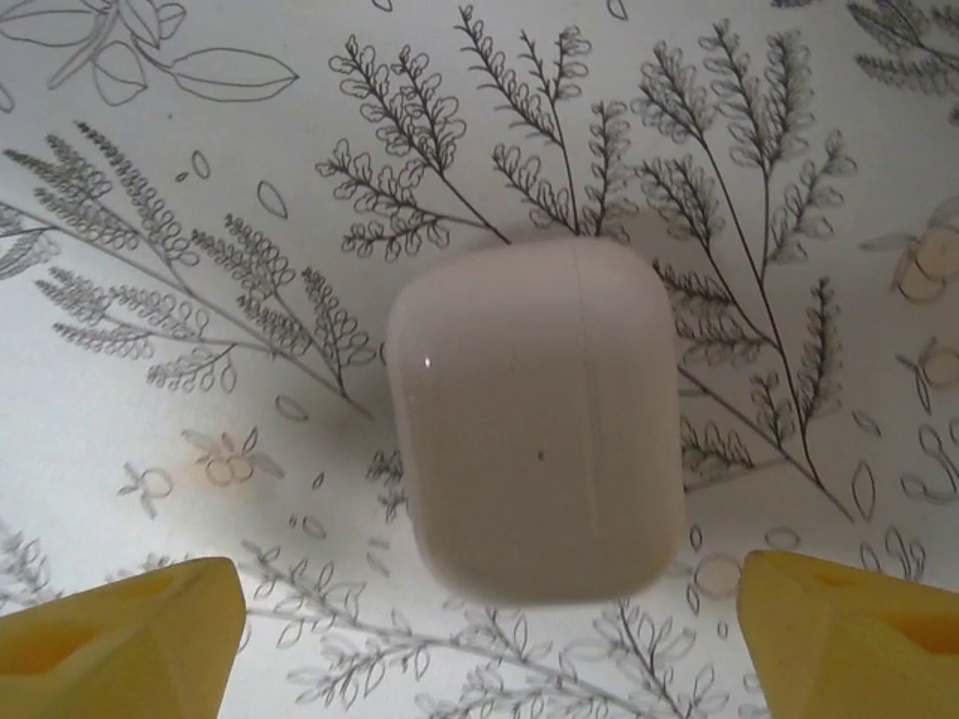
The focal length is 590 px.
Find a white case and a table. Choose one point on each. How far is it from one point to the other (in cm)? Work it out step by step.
White case: at (534, 418), depth ≈ 8.9 cm
Table: at (180, 390), depth ≈ 10.6 cm
Offset in the image plane ≈ 6.3 cm
Depth offset = 10.6 - 8.9 = 1.7 cm
Straight-line distance = sqrt(offset in the image plane^2 + depth offset^2) = sqrt(6.3^2 + 1.7^2) = 6.5 cm
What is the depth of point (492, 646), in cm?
11.6
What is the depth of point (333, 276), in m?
0.10
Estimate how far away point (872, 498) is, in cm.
10.8
